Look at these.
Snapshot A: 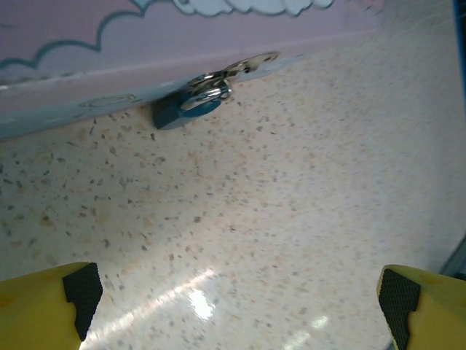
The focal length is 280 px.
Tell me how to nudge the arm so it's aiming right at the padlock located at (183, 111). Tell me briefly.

Roughly 2.3 centimetres left and 4.2 centimetres up.

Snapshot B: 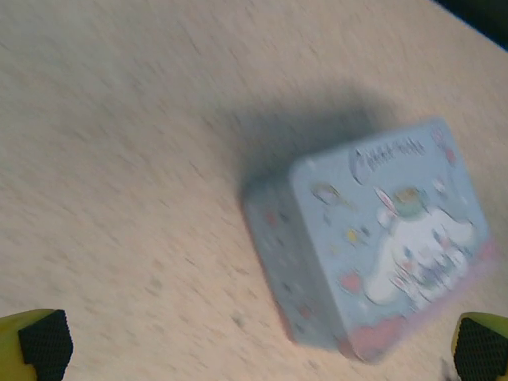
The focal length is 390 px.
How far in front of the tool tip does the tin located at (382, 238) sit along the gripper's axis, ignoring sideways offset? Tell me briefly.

About 14.6 centimetres.

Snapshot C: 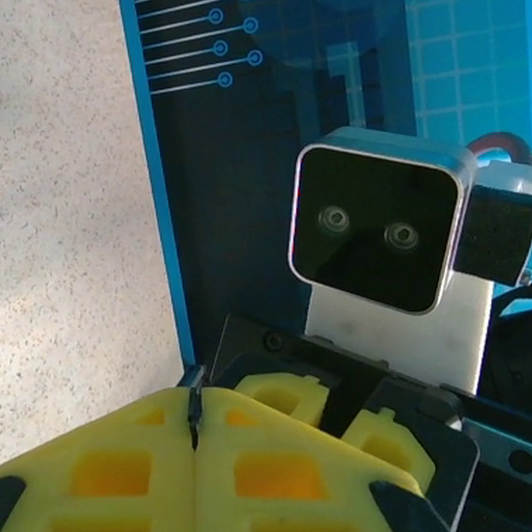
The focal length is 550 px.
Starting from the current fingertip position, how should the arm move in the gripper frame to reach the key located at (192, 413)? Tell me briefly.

Travel 0.0 centimetres left, 1.1 centimetres up and 0.9 centimetres back.

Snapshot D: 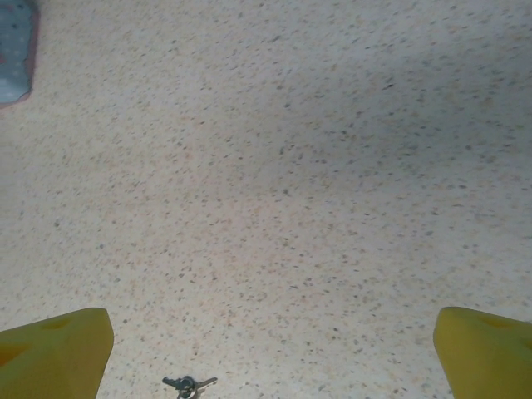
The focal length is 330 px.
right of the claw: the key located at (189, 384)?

no

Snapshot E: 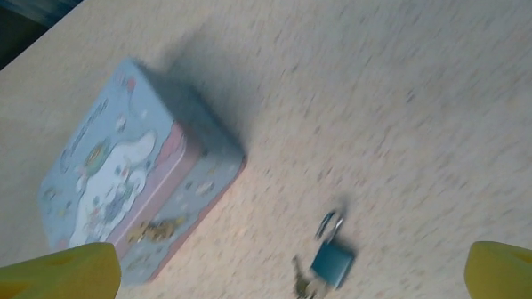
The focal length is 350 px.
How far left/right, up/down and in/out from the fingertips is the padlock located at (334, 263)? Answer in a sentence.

The fingertips need to go 3.1 centimetres right, 11.3 centimetres down and 10.3 centimetres forward.

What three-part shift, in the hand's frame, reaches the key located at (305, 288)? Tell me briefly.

Go 1.2 centimetres right, 14.1 centimetres down and 10.7 centimetres forward.

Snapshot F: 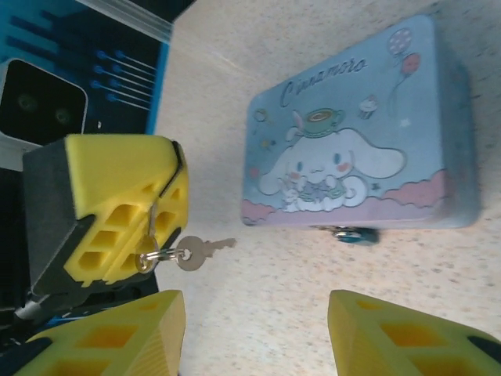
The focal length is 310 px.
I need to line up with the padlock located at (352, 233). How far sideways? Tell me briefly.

7.8 centimetres right, more or less.

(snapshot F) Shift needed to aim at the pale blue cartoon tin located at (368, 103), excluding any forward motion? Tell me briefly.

Shift 7.6 centimetres right and 3.5 centimetres up.

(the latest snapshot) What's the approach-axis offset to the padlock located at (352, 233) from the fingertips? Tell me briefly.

About 13.4 centimetres.

